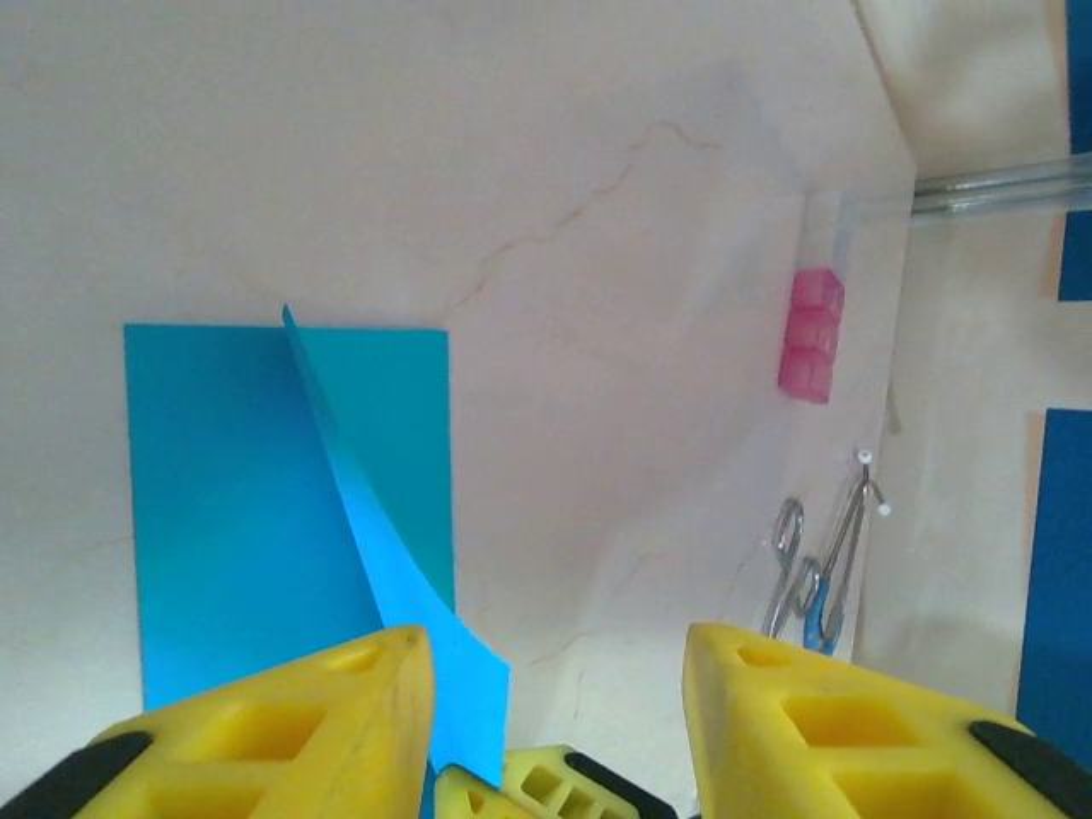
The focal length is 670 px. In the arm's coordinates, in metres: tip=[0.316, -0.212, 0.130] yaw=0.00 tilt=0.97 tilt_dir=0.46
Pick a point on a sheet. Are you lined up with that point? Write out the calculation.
Sheet: pixel (241, 495)
Going straight down, the gripper lands at: (191, 534)
Gap right in the picture ≈ 0.013 m
Gap up in the picture ≈ 0.007 m
Picture right, in the arm's axes = (cos(yaw), sin(yaw)) = (cos(0.00), sin(0.00)) = (1.000, 0.000)
Picture up, in the arm's axes = (-sin(yaw), cos(yaw)) = (0.000, 1.000)
Move = gap right · picture right + gap up · picture up = 0.013 · (1.000, 0.000) + 0.007 · (0.000, 1.000) = (0.013, 0.007) m
Target = tip + move = (0.316, -0.212) + (0.013, 0.007) = (0.329, -0.205) m
Length of the move = √(0.013² + 0.007²) = 0.015 m
Lined up (within 0.02 m)? 0.015 < 0.02, so yes
